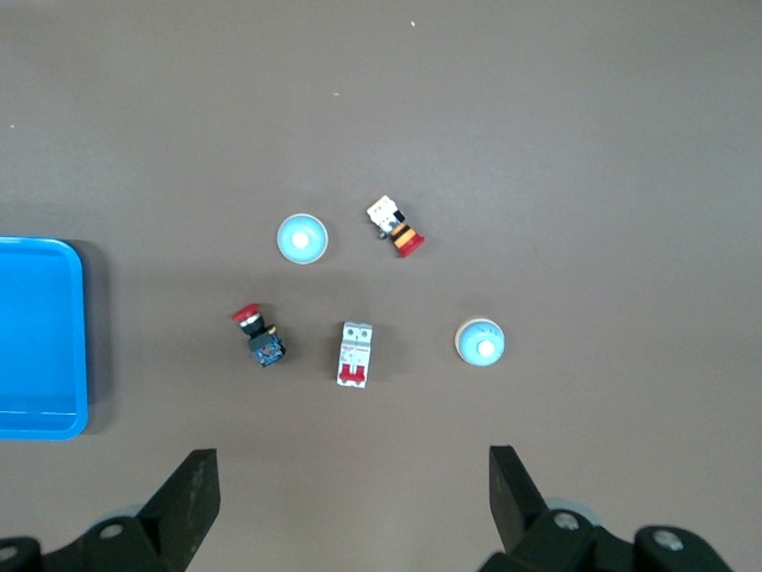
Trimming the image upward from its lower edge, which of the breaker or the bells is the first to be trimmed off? the breaker
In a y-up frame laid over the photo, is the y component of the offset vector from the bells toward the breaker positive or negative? negative
